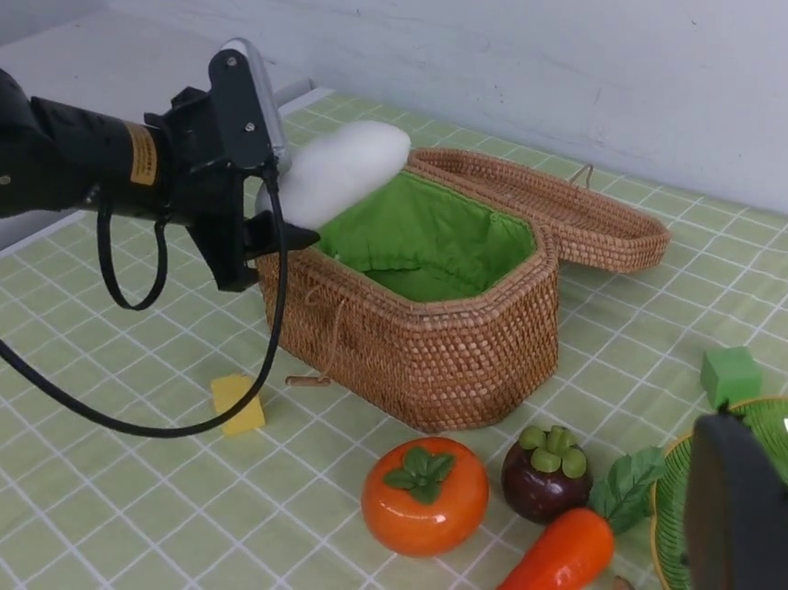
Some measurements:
Please say whether the mangosteen is too wide for gripper fingers that open to 3 centimetres.
Yes
What displacement of the mangosteen @ (547,480), in camera-frame left/right, up/down and forward/back, would make it coincide with the basket @ (613,238)? I need it in centimeters. A rough figure will do.
right 8, up 17, forward 15
Tell me whether the carrot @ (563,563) needs to go down or up in the image to reach the basket @ (613,238).
up
